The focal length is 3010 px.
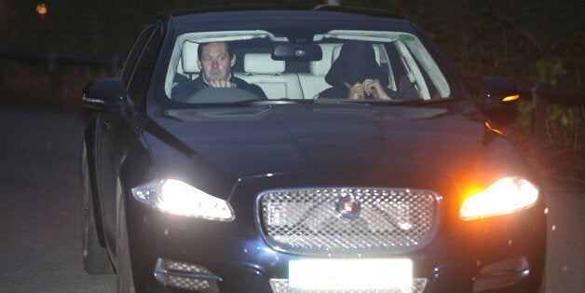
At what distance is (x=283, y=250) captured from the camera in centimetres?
1129

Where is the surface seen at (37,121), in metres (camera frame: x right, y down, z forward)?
(-3.33, -0.32, 39.32)

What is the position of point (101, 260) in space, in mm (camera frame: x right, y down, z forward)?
(-1059, 632, 16643)

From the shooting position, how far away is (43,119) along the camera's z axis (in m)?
40.0

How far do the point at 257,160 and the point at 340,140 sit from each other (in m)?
0.69

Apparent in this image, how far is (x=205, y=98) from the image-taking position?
48.3 feet

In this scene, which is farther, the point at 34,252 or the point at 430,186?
the point at 34,252

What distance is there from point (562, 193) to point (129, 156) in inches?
460

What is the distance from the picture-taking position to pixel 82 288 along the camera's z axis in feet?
52.3

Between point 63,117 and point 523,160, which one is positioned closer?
point 523,160

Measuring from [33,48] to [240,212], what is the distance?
4136 centimetres

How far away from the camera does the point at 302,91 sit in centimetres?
1618

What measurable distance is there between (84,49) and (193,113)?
118 ft

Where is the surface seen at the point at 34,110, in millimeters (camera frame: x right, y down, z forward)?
(-3761, -522, 43755)

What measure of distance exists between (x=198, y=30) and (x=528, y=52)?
16945mm

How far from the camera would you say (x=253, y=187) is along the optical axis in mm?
11547

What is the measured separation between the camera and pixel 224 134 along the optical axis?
12817 millimetres

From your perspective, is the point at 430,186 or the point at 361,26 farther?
the point at 361,26

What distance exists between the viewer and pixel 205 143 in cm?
1246

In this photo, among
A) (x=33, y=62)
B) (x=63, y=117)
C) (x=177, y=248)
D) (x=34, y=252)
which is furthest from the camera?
(x=33, y=62)

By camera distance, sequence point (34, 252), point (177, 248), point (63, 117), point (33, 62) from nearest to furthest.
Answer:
point (177, 248)
point (34, 252)
point (63, 117)
point (33, 62)

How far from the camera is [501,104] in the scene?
618 inches

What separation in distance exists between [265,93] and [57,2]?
3583cm
